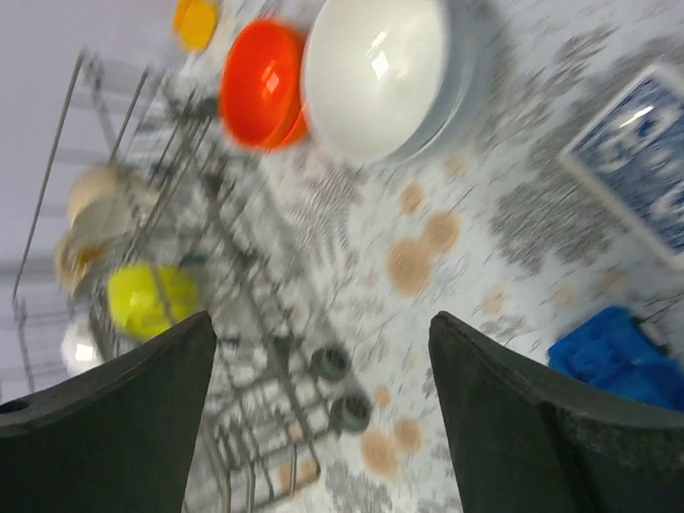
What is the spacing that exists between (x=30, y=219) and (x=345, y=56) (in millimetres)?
782

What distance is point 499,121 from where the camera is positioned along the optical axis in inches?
12.64

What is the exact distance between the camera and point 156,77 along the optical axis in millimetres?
679

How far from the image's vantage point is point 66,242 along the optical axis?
0.616 meters

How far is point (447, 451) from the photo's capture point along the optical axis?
0.362 meters

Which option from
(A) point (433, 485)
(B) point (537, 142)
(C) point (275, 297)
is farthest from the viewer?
(C) point (275, 297)

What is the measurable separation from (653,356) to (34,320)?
102.5 cm

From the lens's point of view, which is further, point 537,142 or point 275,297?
point 275,297

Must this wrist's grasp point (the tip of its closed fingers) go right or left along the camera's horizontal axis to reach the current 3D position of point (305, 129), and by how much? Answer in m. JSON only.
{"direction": "left", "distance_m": 0.025}

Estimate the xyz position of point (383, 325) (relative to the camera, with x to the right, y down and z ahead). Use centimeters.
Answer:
(3.5, 6.0, 40.1)

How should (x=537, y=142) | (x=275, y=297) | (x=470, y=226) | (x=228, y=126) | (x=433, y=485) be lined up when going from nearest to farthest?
(x=537, y=142) → (x=470, y=226) → (x=433, y=485) → (x=228, y=126) → (x=275, y=297)

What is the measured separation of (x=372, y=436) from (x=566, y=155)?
0.282 m

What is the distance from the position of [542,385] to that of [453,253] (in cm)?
27.0

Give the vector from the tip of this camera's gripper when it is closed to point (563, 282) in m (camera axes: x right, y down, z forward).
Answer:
(0.147, -0.003, 0.148)

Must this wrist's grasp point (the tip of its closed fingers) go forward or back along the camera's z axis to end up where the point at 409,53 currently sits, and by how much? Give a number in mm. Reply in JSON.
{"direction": "forward", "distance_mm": 138}

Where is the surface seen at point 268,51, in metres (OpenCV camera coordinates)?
(-0.066, -0.185, 0.415)

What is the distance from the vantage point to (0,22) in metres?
0.521

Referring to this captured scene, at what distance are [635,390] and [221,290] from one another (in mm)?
456

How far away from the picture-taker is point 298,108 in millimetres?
381

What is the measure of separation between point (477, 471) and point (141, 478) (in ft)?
0.238

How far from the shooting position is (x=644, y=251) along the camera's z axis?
0.265m

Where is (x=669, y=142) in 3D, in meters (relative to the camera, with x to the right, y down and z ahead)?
(0.166, -0.058, 0.240)

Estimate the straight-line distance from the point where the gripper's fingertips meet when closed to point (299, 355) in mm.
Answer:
341

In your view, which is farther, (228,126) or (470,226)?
(228,126)

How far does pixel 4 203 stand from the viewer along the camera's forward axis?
0.763 m

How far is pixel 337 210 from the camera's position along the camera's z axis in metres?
0.433

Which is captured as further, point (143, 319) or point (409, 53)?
point (143, 319)
